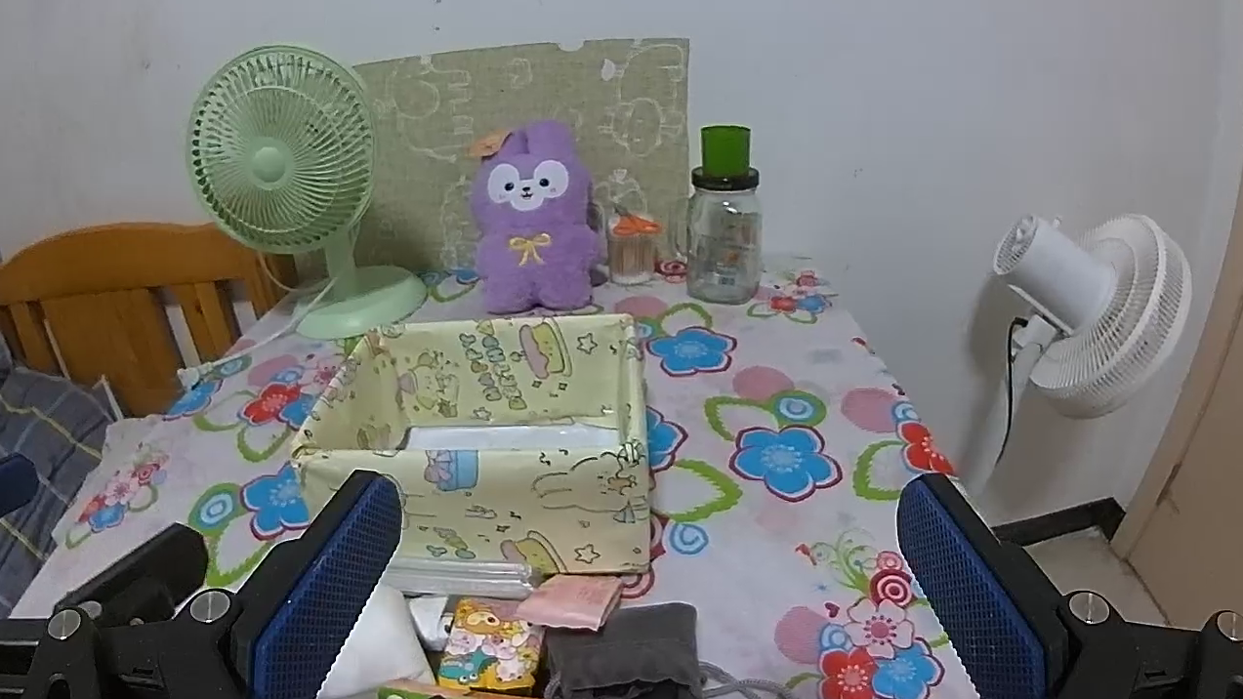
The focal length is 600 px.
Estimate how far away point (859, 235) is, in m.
0.770
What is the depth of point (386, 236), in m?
0.749
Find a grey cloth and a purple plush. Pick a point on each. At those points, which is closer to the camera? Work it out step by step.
Grey cloth: pixel (633, 670), depth ≈ 23.0 cm
Purple plush: pixel (541, 251), depth ≈ 62.6 cm
Compare the depths: 23.0 < 62.6
Closer: grey cloth
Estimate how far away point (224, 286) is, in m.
0.746
